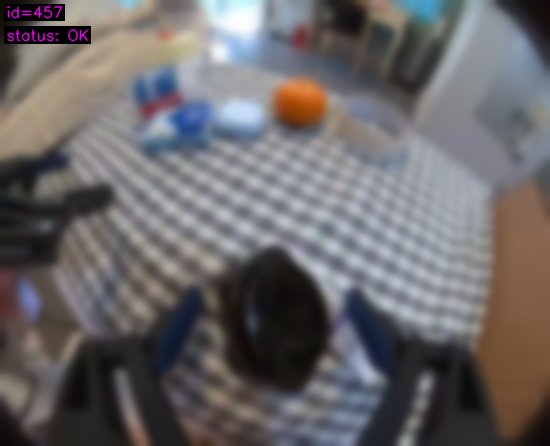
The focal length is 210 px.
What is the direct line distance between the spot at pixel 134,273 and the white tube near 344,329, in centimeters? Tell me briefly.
About 14.7 cm, straight-line.

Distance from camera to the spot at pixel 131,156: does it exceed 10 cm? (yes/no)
Yes

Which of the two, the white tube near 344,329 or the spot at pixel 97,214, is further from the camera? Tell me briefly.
The more distant is the spot at pixel 97,214.

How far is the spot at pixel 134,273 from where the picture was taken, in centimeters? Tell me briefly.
Maybe 12.5 cm.

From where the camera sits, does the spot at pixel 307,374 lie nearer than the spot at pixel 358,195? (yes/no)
Yes

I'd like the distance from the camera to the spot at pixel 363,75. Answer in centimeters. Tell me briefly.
Around 138.9 cm.

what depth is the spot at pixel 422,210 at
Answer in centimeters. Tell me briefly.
About 16.8 cm.

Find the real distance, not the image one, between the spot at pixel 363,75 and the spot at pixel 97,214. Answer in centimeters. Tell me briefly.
About 207.6 cm, straight-line.

